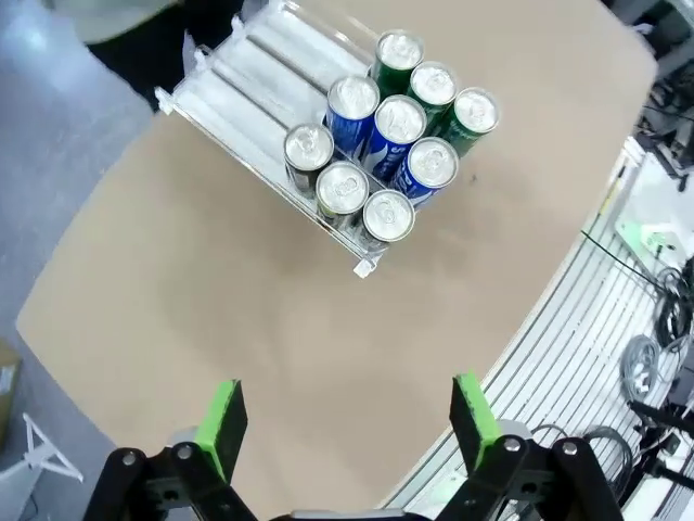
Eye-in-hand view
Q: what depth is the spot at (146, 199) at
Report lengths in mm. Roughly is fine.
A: Approximately 485 millimetres
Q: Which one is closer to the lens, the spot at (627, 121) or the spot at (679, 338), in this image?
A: The spot at (627, 121)
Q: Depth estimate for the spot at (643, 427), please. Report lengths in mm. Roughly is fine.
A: Approximately 632 millimetres
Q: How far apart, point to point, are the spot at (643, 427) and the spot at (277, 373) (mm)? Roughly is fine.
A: Approximately 794 millimetres
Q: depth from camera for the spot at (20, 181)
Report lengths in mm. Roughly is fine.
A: Approximately 1294 millimetres
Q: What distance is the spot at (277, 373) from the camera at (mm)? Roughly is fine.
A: Approximately 486 millimetres
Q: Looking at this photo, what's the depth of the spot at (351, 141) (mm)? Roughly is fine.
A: Approximately 424 millimetres
